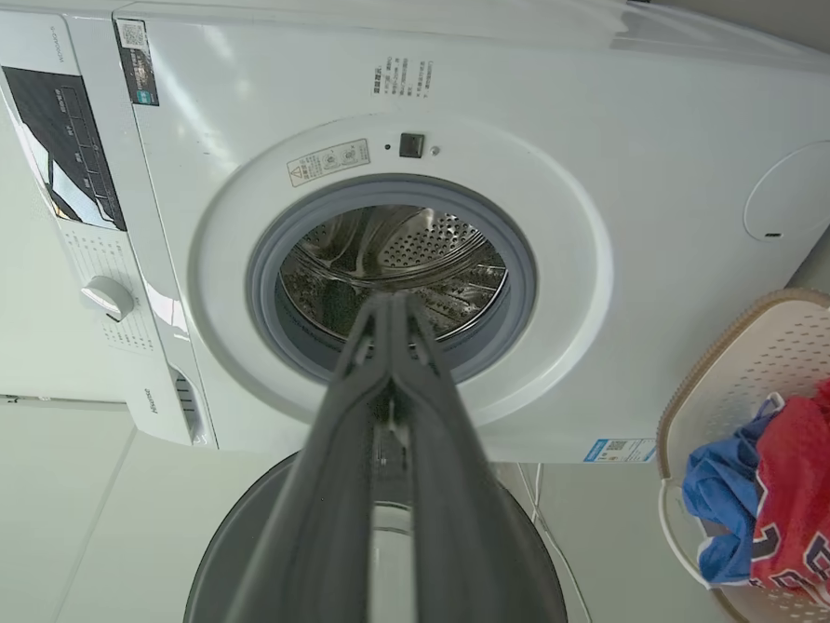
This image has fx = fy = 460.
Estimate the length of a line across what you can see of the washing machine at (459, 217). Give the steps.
Physical span ≈ 81.4 cm
Endpoints: (47, 204), (822, 230)
Span in the image = √((822 - 47)² + (230 - 204)²) = 775 px
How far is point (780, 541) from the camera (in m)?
0.391
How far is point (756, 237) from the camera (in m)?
0.477
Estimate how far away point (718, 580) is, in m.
0.422
